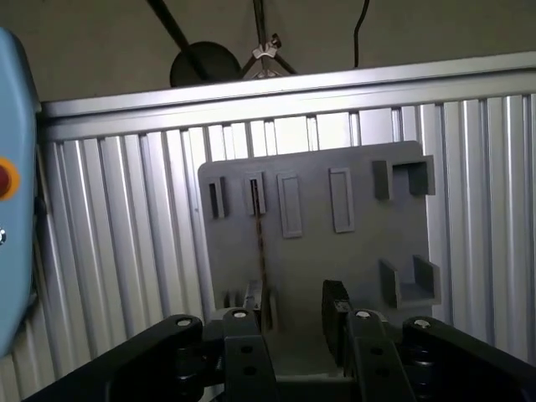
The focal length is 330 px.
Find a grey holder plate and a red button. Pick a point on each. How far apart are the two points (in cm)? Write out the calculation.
Grey holder plate: at (343, 209), depth ≈ 30.0 cm
Red button: at (4, 175), depth ≈ 26.8 cm
Offset across the image ≈ 28.6 cm
Depth offset = 30.0 - 26.8 = 3.2 cm
Distance = √(offset across the image² + depth offset²) = √(28.6² + 3.2²) = 28.8 cm
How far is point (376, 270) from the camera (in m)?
0.311
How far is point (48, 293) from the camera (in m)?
0.325
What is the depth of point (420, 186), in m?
0.282
